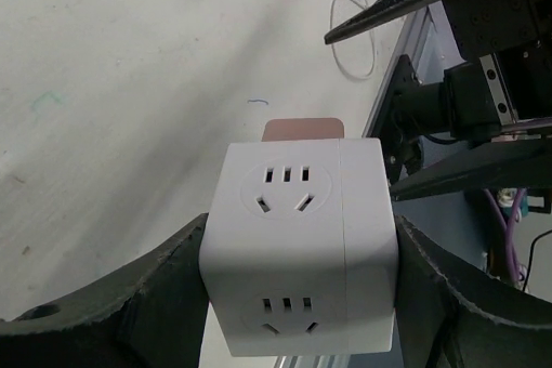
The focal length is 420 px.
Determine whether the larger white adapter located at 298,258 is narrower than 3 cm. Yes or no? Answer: no
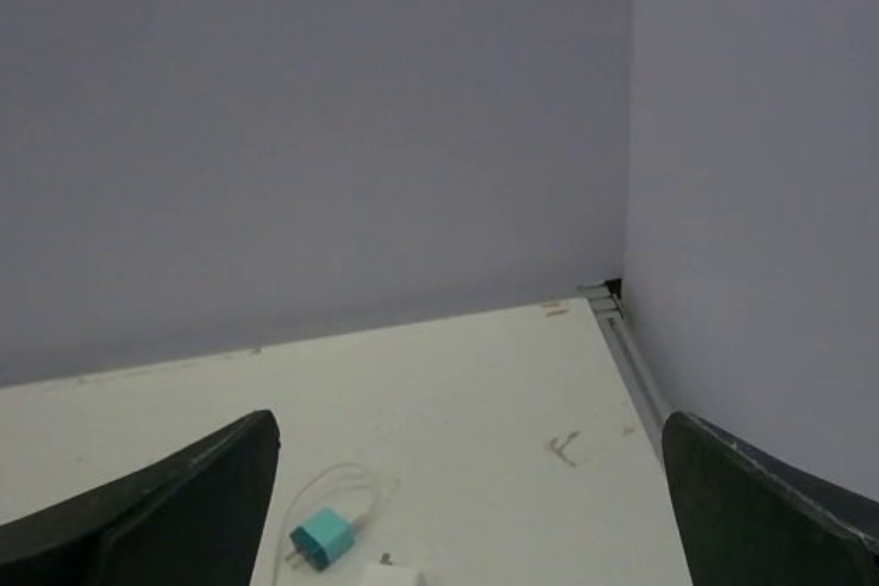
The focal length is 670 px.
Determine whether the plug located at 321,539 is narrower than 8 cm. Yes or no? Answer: yes
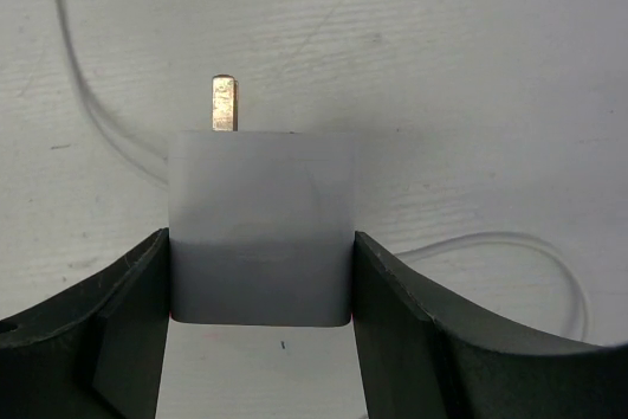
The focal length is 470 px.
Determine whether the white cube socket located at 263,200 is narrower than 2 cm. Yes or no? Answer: no
